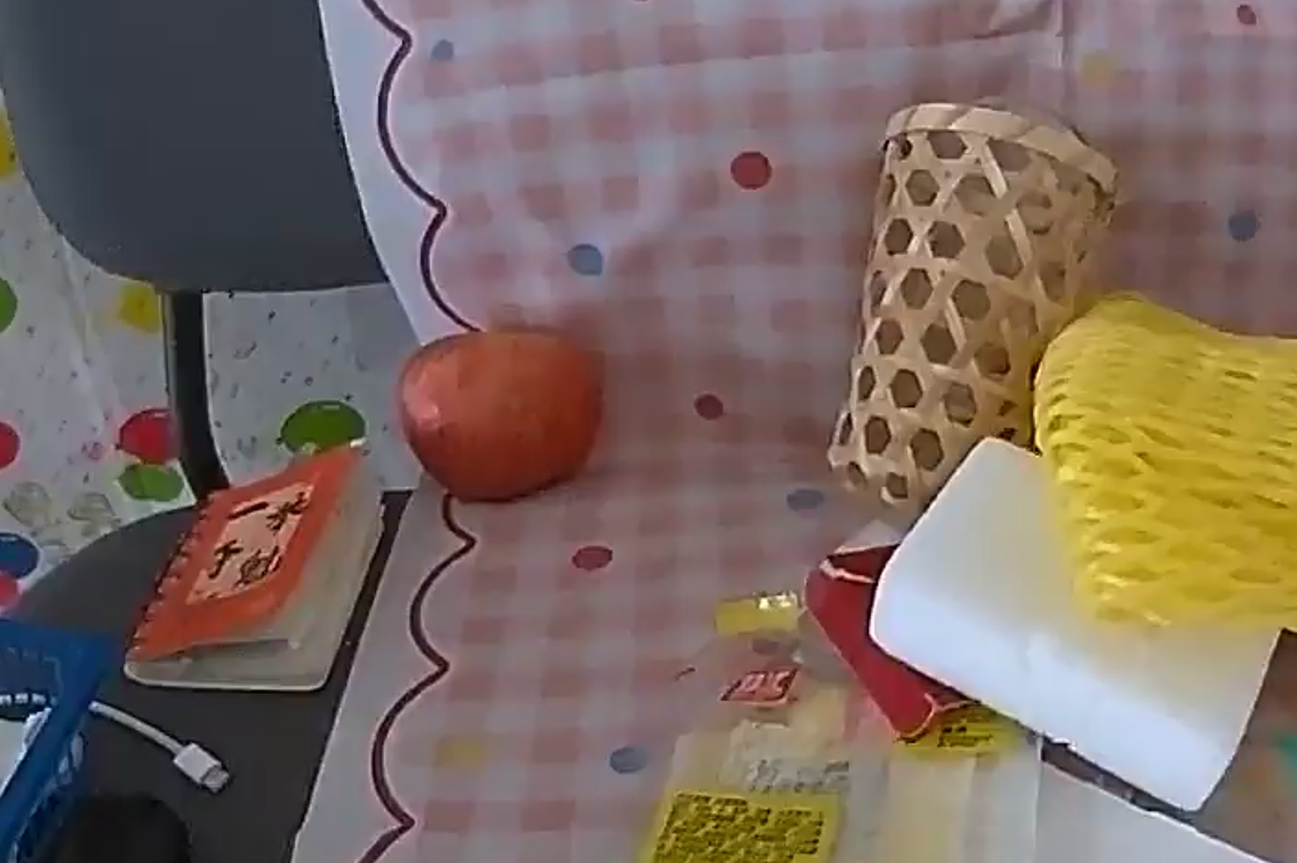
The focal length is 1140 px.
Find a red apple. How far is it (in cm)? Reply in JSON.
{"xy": [504, 412], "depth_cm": 43.9}
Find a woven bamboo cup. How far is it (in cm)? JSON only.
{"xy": [965, 301], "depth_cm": 34.1}
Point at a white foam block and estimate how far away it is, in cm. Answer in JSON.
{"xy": [1058, 651], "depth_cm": 25.9}
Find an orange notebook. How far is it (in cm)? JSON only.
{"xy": [255, 578], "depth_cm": 39.1}
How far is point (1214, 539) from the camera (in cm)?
24.4
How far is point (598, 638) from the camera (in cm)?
38.7
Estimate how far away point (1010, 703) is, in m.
0.273
